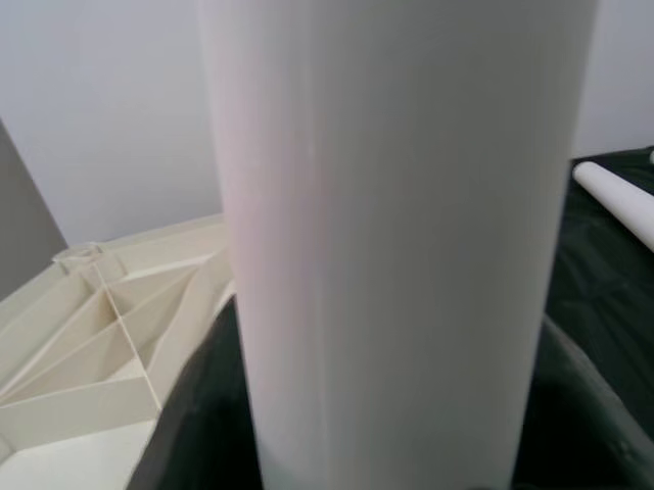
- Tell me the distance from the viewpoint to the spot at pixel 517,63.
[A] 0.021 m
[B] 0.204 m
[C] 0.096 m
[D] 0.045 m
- D
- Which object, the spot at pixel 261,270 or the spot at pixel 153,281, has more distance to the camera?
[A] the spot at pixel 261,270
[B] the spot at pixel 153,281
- B
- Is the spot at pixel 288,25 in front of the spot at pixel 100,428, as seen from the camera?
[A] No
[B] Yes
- B
